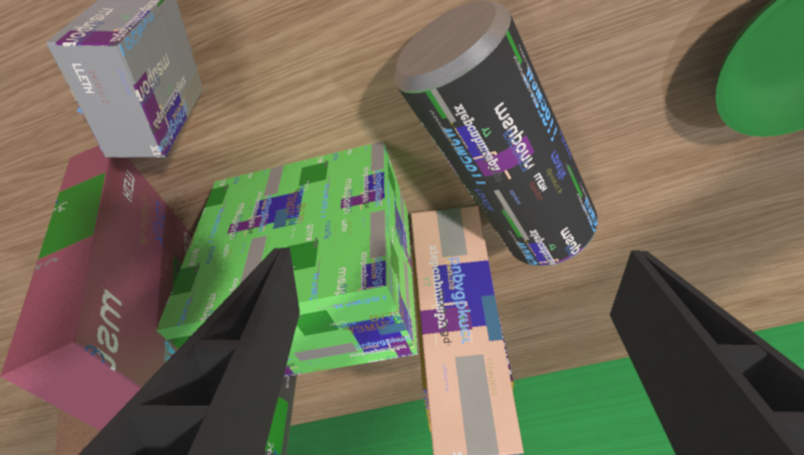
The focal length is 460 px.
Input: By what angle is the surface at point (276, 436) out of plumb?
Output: roughly 0°
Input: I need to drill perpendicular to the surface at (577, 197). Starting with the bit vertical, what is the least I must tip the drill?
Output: roughly 52°
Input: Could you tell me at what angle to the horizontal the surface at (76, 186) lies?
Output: roughly 90°
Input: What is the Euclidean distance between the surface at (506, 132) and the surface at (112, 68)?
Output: roughly 0.146 m
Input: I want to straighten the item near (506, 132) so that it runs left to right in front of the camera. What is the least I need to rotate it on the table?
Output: roughly 58°
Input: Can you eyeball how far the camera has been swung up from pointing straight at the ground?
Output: roughly 45°
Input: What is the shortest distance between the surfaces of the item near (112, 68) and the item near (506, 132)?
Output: roughly 0.092 m
